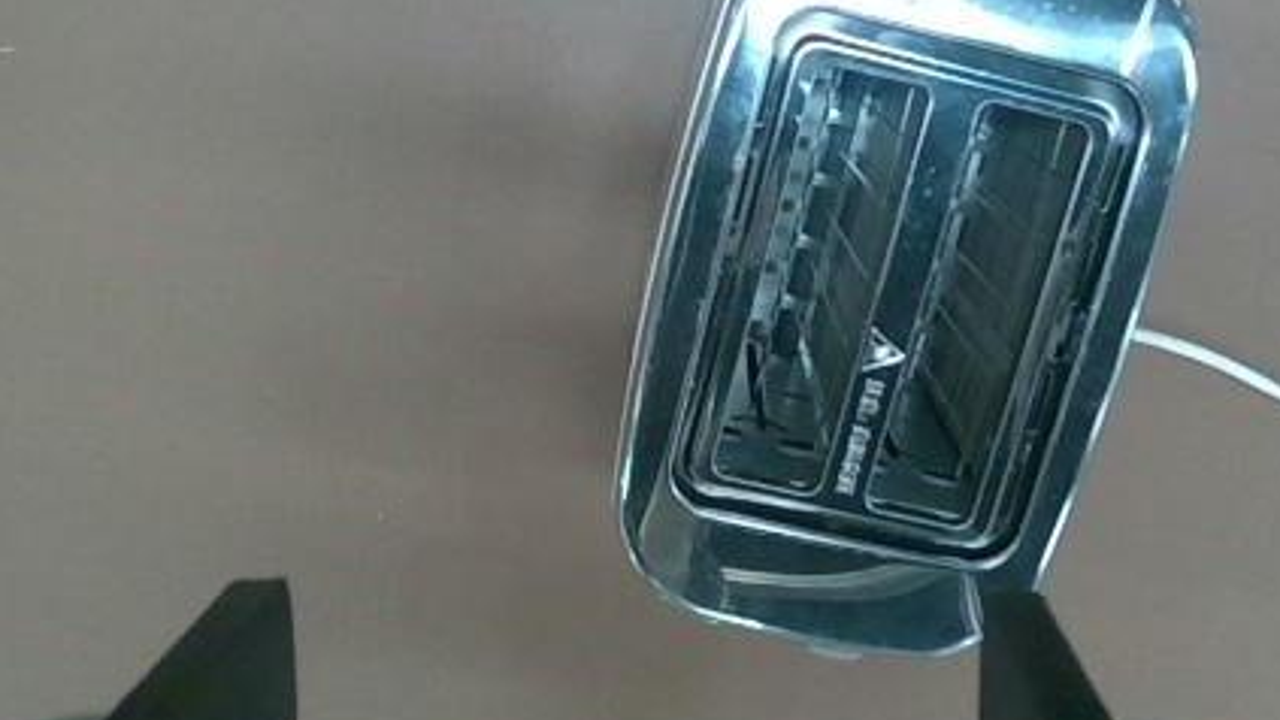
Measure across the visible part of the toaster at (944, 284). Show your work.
Physical span ~ 15.6 cm
Endpoints: (667, 210), (1132, 335)
Apparent span = sqrt((1132 - 667)**2 + (335 - 210)**2) = 482 px
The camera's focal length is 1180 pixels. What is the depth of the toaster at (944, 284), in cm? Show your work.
Distance from the camera = focal length * physical span / apparent span = 1180 * 15.6 / 482 = 38.2 cm
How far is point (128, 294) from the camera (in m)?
0.55
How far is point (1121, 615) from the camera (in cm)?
59.4
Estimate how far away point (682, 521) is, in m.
0.39
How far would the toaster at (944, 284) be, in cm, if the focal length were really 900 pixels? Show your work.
Distance from the camera = focal length * physical span / apparent span = 900 * 15.6 / 482 = 29.1 cm
